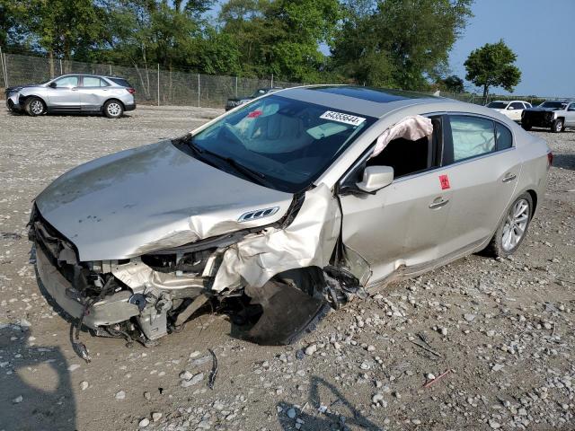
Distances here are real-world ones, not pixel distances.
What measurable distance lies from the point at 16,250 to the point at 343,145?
3.24 metres

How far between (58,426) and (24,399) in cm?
32

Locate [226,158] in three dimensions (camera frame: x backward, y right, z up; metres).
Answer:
(-3.71, -0.48, 0.45)

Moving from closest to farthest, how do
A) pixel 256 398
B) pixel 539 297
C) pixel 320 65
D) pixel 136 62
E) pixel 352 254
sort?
pixel 256 398
pixel 352 254
pixel 539 297
pixel 136 62
pixel 320 65

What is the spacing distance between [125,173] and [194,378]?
1.60 meters

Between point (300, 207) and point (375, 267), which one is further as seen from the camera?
point (375, 267)

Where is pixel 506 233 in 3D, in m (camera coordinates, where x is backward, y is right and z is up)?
(-5.18, 2.40, -0.19)

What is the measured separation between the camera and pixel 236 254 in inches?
115

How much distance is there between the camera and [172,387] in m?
2.81

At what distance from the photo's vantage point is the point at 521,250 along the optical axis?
18.4 ft

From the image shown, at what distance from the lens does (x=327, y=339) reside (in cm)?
341

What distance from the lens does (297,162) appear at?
3557 millimetres

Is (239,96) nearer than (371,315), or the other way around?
(371,315)

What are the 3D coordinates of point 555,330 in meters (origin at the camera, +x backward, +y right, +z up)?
(-3.84, 2.18, -0.94)

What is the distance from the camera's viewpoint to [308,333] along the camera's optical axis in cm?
338

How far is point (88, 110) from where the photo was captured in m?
17.7

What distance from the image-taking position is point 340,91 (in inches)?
175

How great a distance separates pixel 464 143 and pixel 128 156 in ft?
9.78

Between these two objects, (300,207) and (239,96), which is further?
(239,96)

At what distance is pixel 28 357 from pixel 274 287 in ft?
5.25

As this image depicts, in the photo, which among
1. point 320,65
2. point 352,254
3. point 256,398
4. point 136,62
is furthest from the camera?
point 320,65

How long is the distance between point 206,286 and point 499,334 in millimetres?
2347

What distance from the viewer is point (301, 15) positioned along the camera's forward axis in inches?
1651
